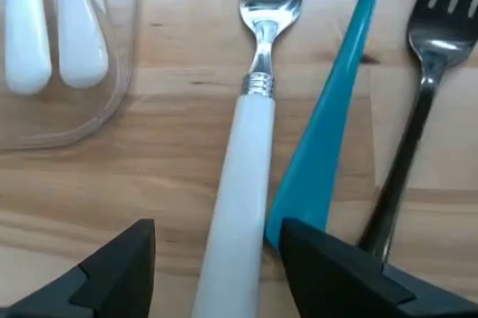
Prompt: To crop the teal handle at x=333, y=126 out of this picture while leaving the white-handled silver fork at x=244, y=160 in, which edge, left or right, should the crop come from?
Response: Right.

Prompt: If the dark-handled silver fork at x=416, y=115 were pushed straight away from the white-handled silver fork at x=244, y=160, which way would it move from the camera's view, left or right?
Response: Right.

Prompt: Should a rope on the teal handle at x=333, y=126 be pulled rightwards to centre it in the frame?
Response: No.

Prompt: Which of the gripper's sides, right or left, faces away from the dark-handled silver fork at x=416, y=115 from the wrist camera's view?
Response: Left.

